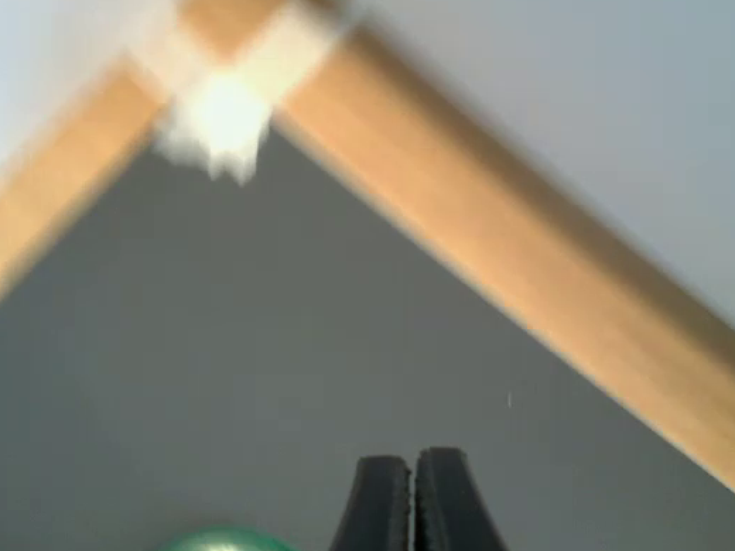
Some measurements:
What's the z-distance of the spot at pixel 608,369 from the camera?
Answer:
around 0.432 m
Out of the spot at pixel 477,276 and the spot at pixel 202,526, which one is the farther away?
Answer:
the spot at pixel 477,276
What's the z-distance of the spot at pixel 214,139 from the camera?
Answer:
around 0.412 m
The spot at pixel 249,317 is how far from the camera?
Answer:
around 0.388 m
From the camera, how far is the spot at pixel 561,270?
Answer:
around 0.443 m
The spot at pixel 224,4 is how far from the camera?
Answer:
around 0.439 m
